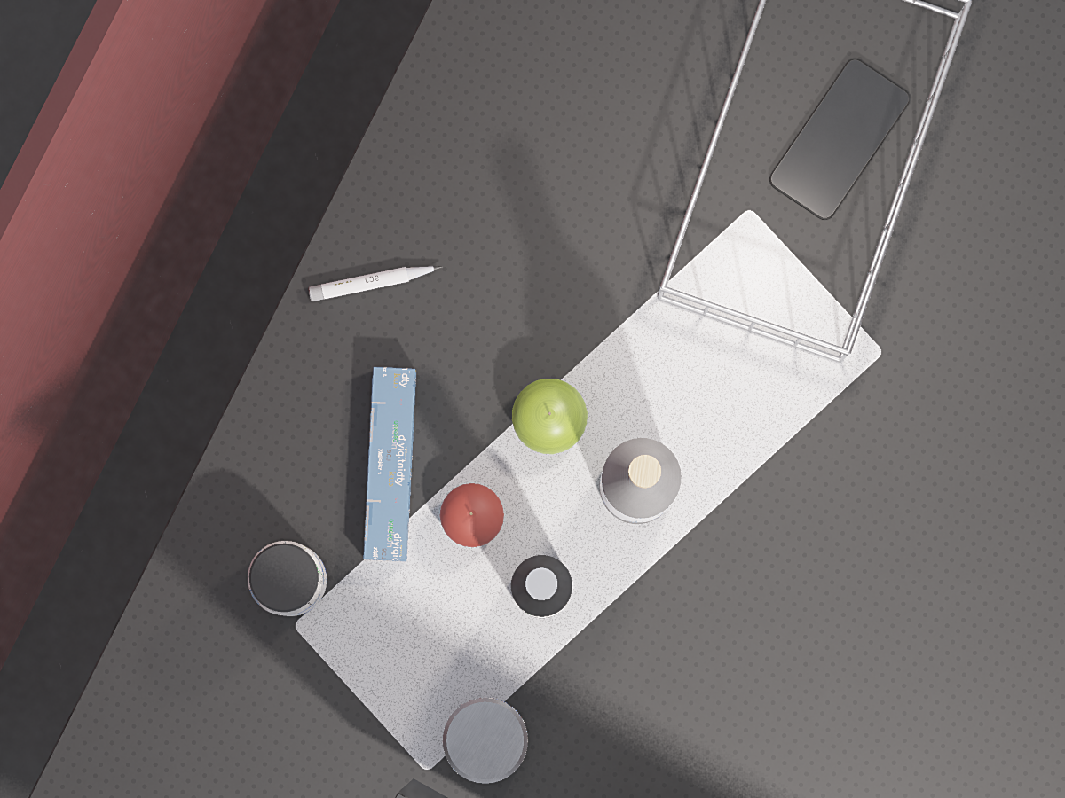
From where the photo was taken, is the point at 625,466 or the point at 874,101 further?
the point at 874,101

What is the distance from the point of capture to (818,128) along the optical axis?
11.965ft

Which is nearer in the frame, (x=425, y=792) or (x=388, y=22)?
(x=425, y=792)

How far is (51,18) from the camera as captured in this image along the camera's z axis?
14.365 ft

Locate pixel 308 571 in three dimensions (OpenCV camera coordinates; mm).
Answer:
(-220, 169, 3524)

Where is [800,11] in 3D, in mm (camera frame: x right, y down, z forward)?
(273, -395, 3664)

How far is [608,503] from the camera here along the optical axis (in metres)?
3.507

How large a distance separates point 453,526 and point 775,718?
379 mm

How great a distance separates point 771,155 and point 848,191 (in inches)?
3.39

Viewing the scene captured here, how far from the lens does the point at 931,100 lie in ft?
11.910

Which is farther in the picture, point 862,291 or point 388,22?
point 388,22

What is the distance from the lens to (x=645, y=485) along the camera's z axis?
3.328 metres

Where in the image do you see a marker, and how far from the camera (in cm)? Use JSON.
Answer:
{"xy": [367, 282], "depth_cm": 363.1}

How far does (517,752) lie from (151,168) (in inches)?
27.56

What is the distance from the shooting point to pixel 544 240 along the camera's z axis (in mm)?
3648

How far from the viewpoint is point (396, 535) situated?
3589 millimetres

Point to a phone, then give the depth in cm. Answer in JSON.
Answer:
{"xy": [840, 139], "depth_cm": 364.6}

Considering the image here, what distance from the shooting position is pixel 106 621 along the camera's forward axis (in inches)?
170.26

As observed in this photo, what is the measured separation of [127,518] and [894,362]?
1117 mm
